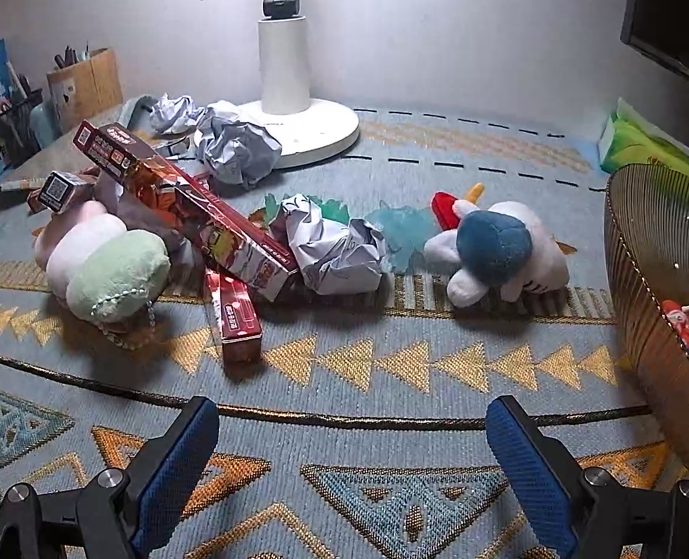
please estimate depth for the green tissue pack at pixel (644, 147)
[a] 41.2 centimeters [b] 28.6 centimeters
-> b
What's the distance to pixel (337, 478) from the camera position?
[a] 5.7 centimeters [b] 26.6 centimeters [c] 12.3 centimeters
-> c
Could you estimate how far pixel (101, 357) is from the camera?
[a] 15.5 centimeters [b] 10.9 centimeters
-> a
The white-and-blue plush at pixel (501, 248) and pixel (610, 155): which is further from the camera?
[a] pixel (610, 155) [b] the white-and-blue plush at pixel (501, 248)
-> a
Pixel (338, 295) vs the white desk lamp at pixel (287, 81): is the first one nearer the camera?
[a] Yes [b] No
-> a
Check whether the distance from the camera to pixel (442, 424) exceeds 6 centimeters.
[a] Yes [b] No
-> a
